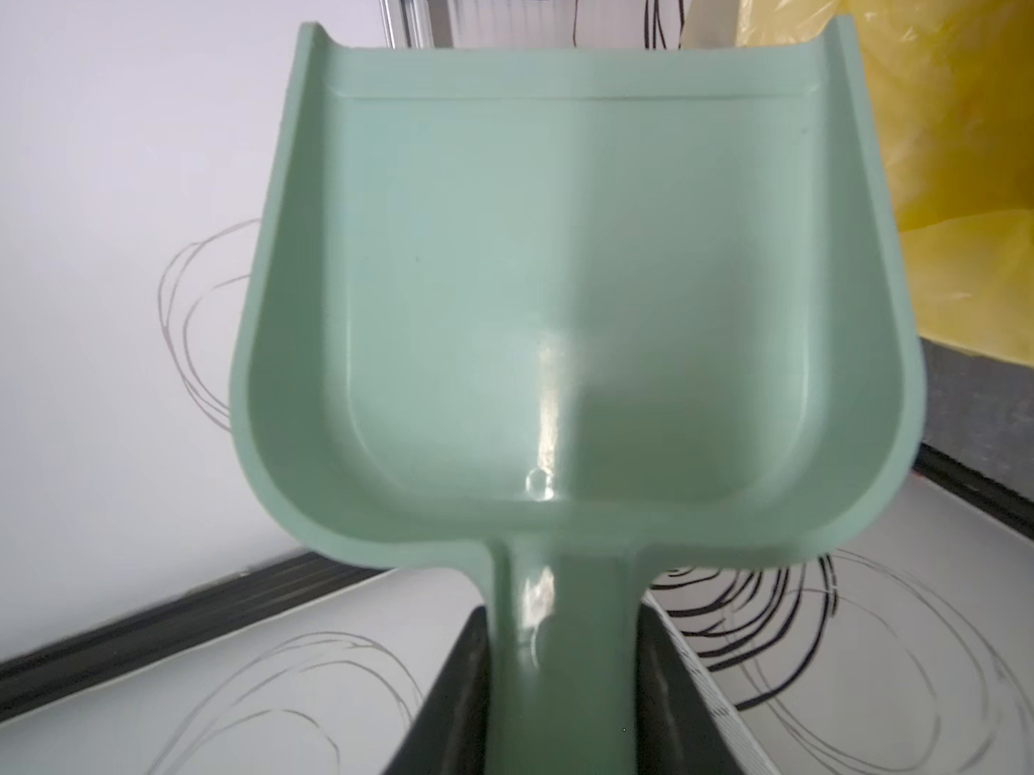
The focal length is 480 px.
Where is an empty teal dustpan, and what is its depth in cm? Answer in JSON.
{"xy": [575, 289], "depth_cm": 12.8}
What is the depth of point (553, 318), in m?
0.127
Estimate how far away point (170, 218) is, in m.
0.332
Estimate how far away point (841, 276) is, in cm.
11.6
